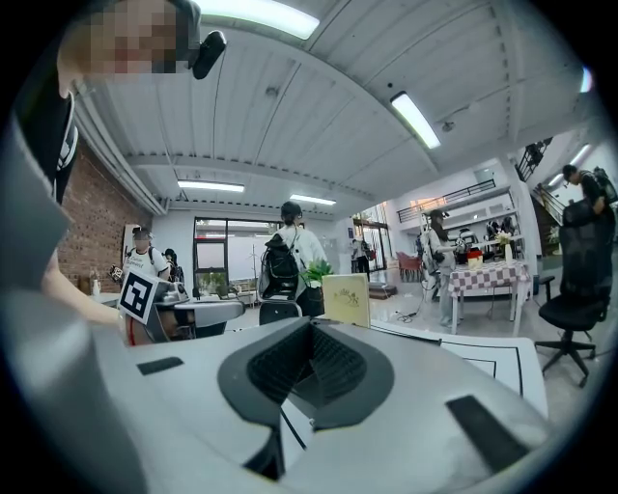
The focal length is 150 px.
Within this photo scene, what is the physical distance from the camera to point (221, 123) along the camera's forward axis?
141.8 cm

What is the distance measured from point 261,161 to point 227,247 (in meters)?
2.793

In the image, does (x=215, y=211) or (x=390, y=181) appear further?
(x=215, y=211)

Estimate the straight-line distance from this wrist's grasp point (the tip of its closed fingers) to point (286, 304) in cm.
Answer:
75.8

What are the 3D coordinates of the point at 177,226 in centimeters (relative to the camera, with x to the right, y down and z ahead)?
(-379.8, -49.3, 330.7)

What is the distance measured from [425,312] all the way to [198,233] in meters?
5.757

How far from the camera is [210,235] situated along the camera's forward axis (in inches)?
151.41

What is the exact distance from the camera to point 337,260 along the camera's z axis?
4.988m

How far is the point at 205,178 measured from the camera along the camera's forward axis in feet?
8.292

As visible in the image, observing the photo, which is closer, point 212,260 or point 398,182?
point 398,182

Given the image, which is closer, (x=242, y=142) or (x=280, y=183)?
(x=242, y=142)

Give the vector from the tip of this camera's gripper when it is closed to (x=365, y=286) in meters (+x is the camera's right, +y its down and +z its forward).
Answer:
(0.187, 0.084, 0.333)

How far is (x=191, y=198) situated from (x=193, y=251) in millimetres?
1487

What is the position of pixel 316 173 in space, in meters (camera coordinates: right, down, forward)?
(0.142, -1.494, 2.907)

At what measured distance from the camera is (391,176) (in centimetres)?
302.5

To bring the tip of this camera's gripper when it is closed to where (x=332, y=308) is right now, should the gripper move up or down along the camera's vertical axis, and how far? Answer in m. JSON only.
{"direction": "down", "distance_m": 0.180}

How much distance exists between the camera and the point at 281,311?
79.2cm

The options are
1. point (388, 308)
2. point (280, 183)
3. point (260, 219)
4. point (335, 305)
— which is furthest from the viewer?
point (260, 219)

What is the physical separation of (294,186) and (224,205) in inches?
85.10

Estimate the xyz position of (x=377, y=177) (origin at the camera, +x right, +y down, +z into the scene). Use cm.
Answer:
(161.2, -158.8, 311.4)

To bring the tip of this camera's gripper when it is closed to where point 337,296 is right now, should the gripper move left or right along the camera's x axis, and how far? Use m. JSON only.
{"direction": "right", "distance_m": 0.105}

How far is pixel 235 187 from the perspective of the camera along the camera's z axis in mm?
2454

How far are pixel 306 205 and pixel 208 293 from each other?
13.012 feet

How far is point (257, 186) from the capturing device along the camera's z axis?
321.1 cm

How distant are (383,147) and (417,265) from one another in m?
3.587

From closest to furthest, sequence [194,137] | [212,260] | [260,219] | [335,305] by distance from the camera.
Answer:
[335,305] < [194,137] < [212,260] < [260,219]

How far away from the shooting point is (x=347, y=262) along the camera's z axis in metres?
5.202
